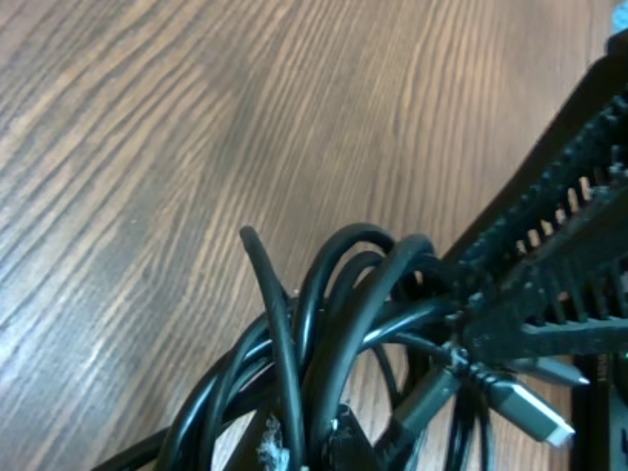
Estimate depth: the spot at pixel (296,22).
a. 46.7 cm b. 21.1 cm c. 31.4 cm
c
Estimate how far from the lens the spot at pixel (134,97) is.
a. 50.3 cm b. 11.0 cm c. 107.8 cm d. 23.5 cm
d
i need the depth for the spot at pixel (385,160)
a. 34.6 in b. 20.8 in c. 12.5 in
c
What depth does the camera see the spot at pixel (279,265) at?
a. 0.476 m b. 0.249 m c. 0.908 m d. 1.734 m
b
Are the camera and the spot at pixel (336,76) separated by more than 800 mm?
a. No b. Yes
a
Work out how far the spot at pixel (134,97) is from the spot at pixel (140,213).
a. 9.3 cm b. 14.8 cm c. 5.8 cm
c
